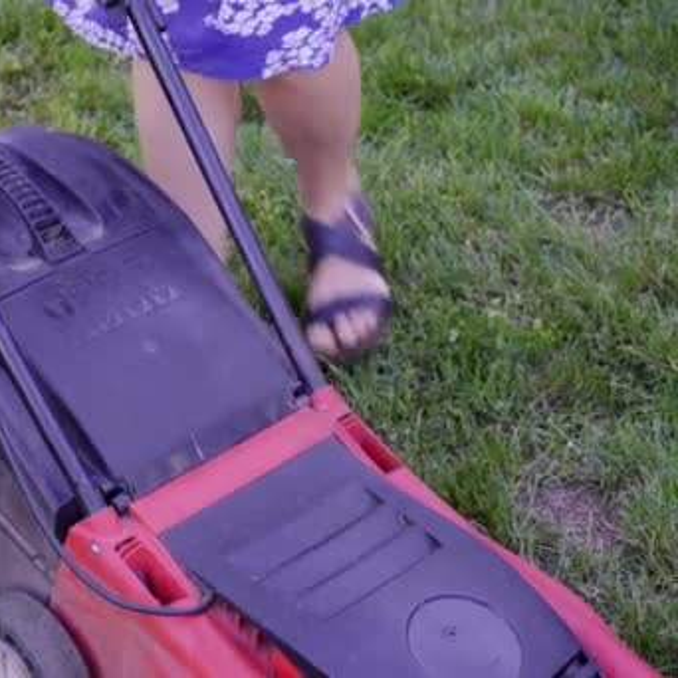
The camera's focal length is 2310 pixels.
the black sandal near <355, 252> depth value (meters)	2.493
